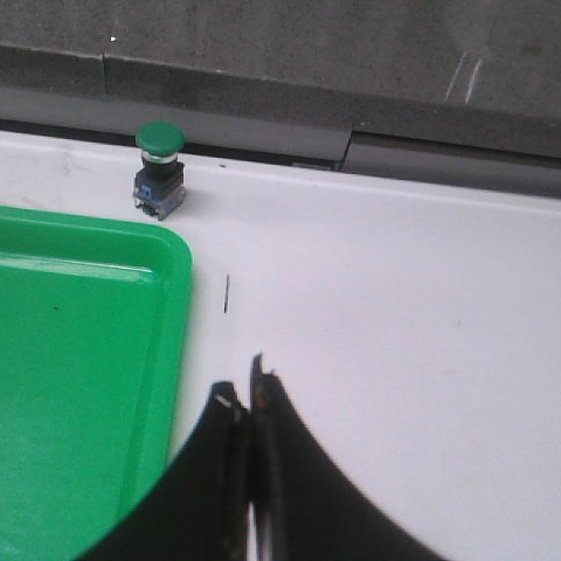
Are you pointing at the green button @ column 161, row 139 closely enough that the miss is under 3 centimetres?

No.

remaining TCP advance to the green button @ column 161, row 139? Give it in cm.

Approx. 35.6 centimetres.

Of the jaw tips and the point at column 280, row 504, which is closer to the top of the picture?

The jaw tips.

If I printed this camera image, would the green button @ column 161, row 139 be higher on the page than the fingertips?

Yes.

